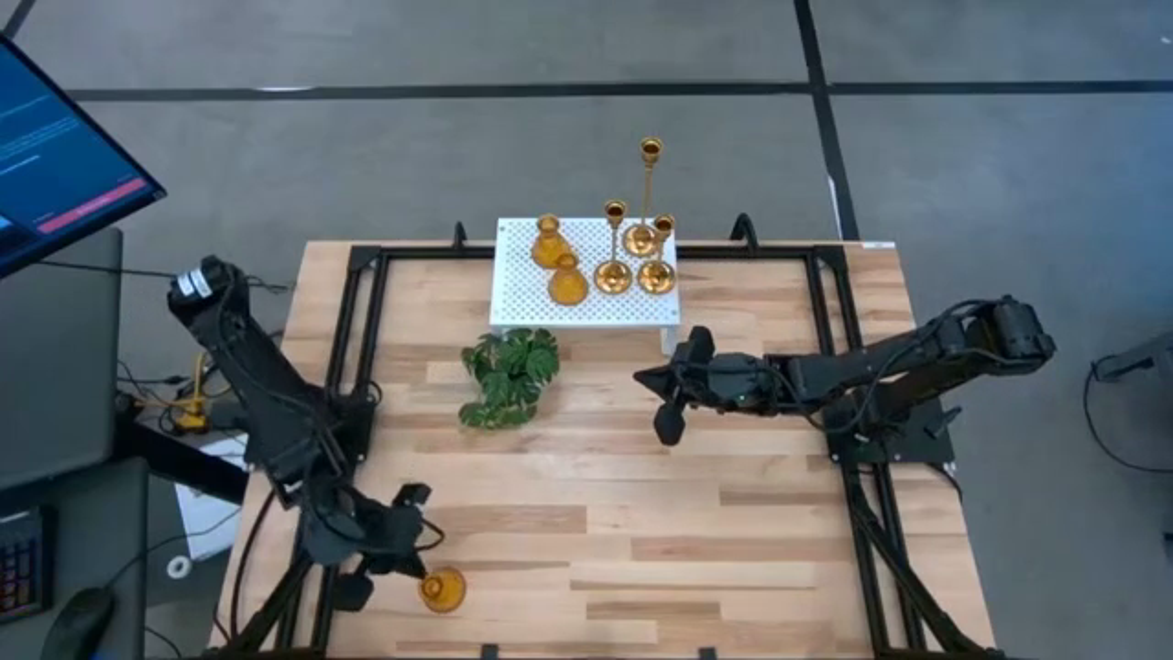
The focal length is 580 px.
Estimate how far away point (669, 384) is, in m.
0.865
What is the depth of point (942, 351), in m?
0.677
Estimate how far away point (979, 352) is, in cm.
66.9
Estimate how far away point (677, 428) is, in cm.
82.3
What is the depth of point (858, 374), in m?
0.736
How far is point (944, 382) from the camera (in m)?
0.778
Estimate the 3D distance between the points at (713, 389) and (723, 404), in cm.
2.8
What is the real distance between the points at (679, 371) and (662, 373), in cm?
9.6
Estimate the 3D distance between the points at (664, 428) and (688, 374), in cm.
8.3
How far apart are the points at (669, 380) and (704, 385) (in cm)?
6.0
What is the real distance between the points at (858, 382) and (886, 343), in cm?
6.2
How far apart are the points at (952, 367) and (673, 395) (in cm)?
36.8
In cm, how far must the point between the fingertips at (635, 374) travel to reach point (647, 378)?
3.2
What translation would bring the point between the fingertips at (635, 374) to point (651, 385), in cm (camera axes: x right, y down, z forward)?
2.4, 1.5, -2.0
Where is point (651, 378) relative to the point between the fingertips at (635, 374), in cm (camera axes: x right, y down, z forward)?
2.3, 0.3, -3.0
